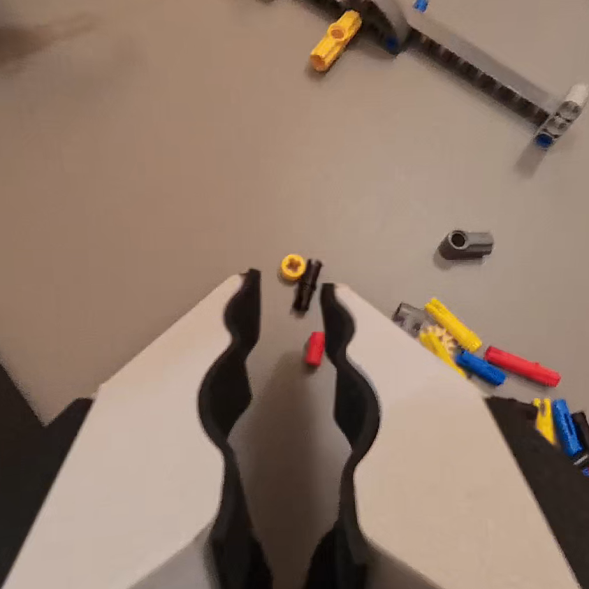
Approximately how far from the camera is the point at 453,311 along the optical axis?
0.18m

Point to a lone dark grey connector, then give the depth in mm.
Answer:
(465, 244), 180 mm

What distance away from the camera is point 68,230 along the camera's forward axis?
0.575 feet

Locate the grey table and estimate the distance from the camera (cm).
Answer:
(135,184), 18.3 cm

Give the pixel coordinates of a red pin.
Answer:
(314, 348)

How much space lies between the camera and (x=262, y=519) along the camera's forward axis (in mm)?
151

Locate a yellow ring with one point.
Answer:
[292,266]

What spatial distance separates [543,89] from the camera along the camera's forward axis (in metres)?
0.21

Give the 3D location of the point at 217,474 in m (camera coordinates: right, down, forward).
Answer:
(-0.011, 0.026, 0.078)

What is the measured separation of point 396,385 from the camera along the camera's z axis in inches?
3.78

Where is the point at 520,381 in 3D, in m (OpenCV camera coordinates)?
(0.071, 0.029, 0.174)

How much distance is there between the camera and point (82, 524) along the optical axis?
0.07 m

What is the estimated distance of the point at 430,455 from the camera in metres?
0.08

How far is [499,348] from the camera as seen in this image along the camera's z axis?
17.7 cm
